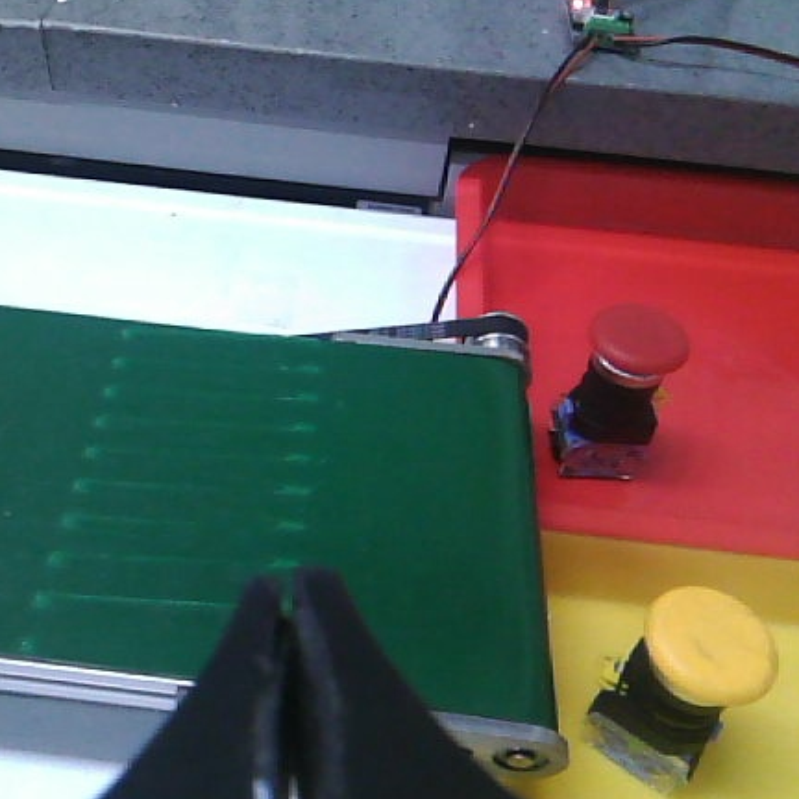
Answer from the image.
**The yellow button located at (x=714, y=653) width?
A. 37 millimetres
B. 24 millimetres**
A. 37 millimetres

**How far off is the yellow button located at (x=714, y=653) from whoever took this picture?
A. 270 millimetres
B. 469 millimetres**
A. 270 millimetres

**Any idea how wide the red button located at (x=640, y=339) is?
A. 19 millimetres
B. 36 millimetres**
B. 36 millimetres

